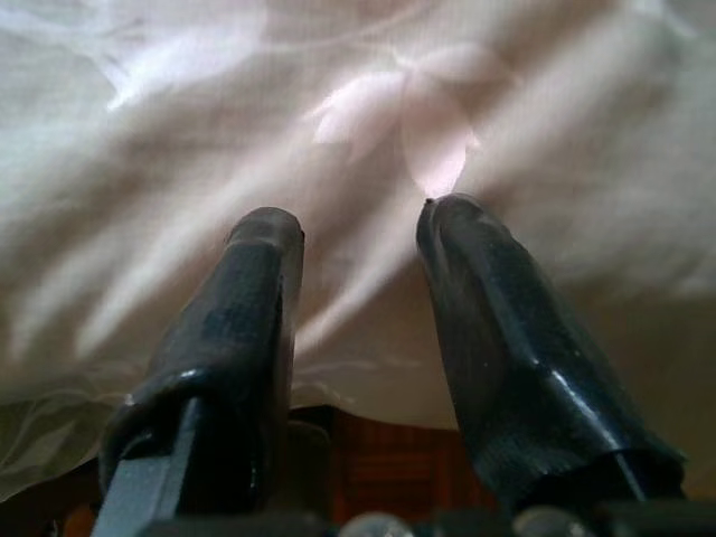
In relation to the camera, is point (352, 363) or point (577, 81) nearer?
point (577, 81)

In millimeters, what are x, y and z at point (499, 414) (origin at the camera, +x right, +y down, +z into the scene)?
(20, 21, 63)

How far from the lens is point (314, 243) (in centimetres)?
11.7

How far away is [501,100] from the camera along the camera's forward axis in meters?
0.108

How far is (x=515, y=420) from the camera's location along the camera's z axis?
6.0cm

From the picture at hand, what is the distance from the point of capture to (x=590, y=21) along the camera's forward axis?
0.102m

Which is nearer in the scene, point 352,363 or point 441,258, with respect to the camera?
point 441,258

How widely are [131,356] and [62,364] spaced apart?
20 millimetres

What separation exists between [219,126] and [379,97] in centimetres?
4.1

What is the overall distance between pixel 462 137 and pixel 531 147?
0.054 ft

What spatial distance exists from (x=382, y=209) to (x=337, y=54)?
0.041m

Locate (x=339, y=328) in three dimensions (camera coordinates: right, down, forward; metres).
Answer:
(-0.005, 0.018, 0.123)

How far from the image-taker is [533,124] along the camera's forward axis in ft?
0.346

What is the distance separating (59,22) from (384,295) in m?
0.110

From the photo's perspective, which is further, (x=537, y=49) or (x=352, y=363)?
(x=352, y=363)

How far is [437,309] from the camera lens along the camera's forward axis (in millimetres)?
103

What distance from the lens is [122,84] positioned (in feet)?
0.373

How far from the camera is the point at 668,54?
0.341 ft

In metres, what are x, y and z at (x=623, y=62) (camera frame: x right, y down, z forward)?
(0.060, -0.046, 0.102)

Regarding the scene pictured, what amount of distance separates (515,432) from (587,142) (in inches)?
2.96

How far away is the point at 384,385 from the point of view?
139 mm
